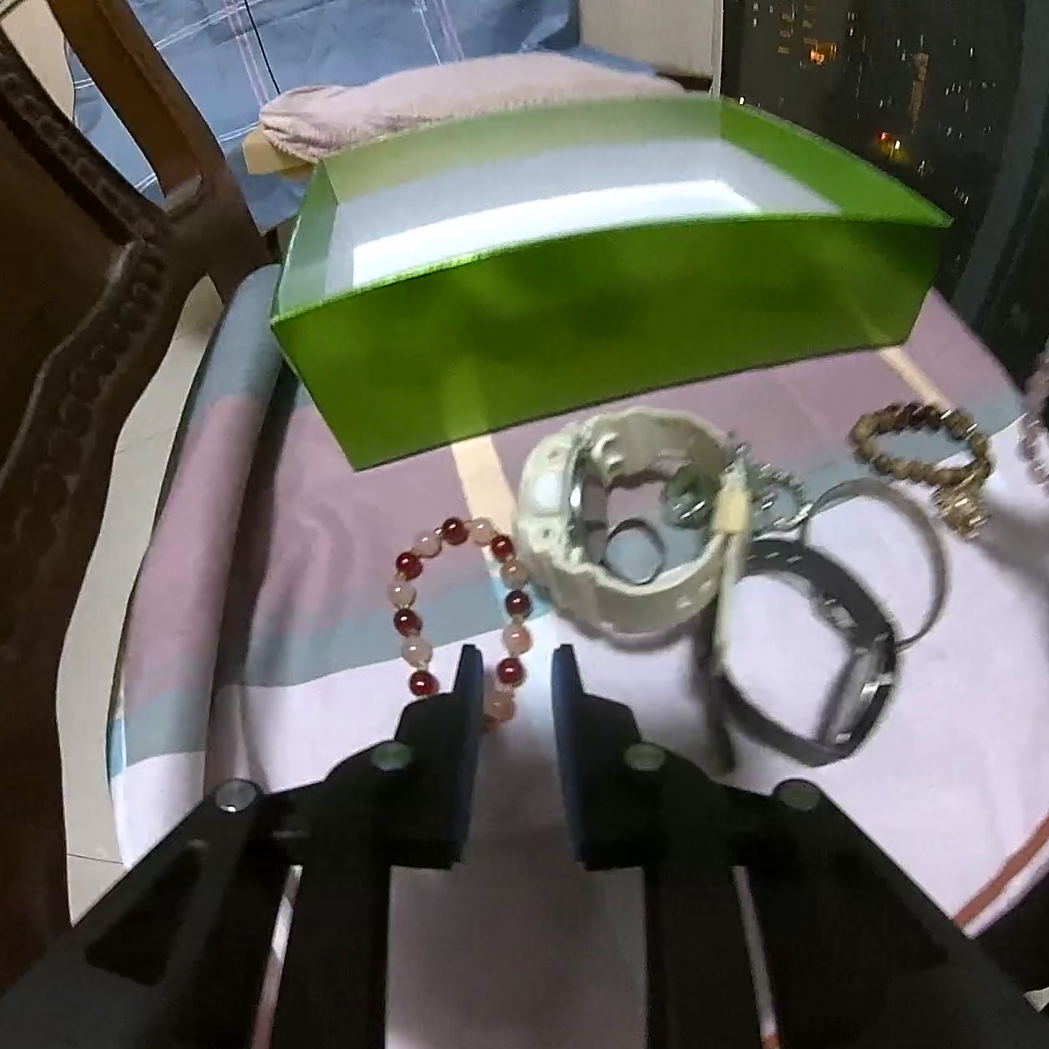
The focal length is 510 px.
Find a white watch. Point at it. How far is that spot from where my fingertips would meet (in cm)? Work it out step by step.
Where the fingertips would meet: pixel (511, 662), depth ≈ 13.1 cm
White watch: pixel (571, 472), depth ≈ 12.5 cm
Forward = object depth - fingertip depth = 12.5 - 13.1 = -0.6 cm
Right of the fingertips ≈ 1.5 cm
Down from the fingertips ≈ -4.9 cm
Total distance = √(forward² + right² + down²) = √((-0.6)² + 1.5² + (-4.9)²) = 5.2 cm
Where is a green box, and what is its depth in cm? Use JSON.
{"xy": [714, 238], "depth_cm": 13.2}
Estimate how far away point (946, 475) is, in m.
0.14
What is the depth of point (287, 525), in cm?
17.3
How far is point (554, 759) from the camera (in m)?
0.12
